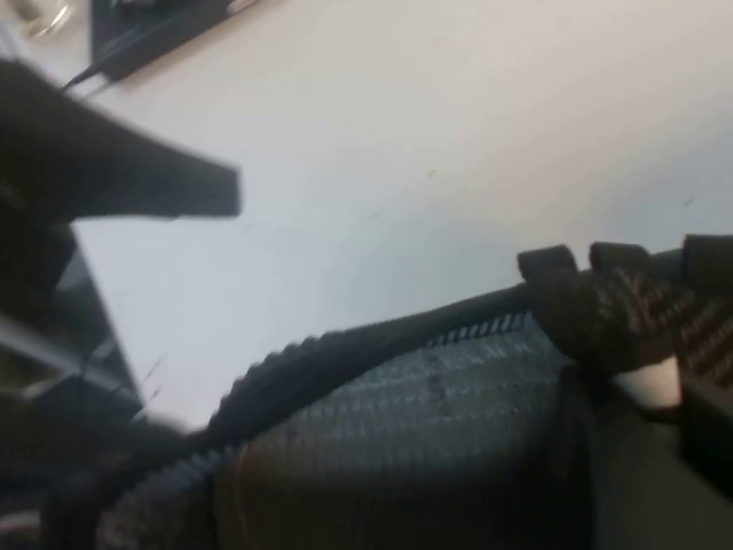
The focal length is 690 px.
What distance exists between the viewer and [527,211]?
459mm

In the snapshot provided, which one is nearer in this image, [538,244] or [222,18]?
[538,244]

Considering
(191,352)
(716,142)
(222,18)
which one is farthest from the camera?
(222,18)

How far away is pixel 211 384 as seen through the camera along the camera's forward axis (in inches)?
19.75

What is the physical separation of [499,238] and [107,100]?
0.463m

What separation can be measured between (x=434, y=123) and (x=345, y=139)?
7.5 cm

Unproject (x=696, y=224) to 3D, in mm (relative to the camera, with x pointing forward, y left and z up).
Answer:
(411, -201, 35)

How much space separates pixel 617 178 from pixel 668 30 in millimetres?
119

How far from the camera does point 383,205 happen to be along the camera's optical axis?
1.675 ft

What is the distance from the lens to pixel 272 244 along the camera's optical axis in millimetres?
537

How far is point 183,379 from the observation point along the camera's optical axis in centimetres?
51.4

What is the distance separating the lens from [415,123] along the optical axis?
53.2 centimetres

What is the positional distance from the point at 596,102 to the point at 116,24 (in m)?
0.499

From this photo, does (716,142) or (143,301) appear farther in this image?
(143,301)

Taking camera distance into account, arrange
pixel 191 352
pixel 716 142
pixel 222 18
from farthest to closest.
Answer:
1. pixel 222 18
2. pixel 191 352
3. pixel 716 142

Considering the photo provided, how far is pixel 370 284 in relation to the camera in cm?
48.5

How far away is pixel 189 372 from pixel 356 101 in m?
0.255

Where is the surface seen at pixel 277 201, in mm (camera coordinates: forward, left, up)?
(555, 64, 66)

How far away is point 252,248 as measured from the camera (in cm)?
54.5

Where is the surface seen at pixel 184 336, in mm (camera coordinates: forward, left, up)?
(531, 132, -41)

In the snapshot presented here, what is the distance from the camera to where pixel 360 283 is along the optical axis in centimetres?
48.9

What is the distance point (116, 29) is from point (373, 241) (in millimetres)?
409
